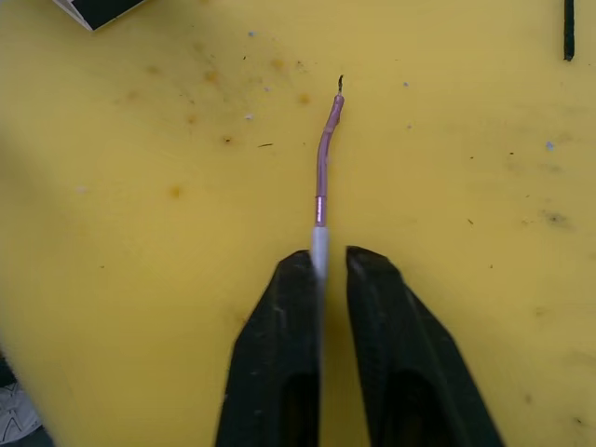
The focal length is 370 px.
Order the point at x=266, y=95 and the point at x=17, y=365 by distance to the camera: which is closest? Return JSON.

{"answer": "point at x=17, y=365"}

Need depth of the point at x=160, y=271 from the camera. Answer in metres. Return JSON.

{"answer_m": 0.101}

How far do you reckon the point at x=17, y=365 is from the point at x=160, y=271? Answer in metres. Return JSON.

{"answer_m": 0.042}

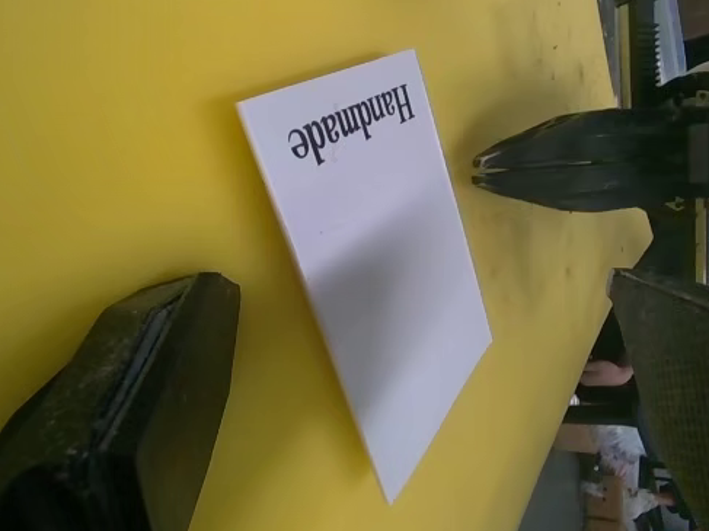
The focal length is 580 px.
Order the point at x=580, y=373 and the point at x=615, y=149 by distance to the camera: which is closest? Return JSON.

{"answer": "point at x=615, y=149"}

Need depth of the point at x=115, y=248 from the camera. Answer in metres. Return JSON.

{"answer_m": 0.081}

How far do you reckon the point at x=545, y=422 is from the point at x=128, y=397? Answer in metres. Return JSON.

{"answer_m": 0.199}

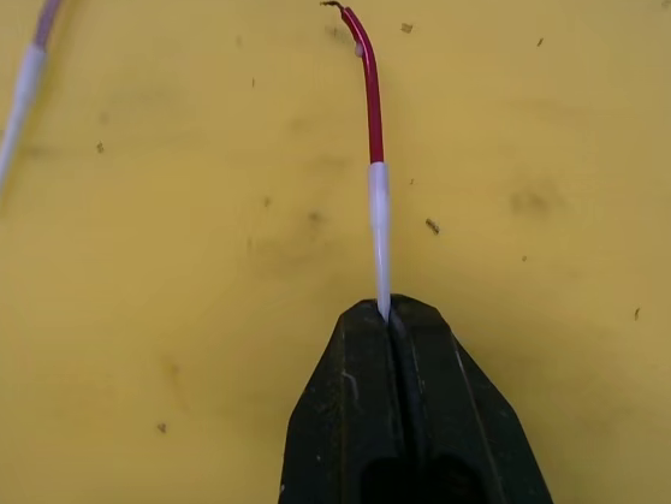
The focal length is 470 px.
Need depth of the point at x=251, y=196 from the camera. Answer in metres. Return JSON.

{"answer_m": 0.114}

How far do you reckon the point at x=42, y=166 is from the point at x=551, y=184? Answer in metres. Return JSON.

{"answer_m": 0.127}

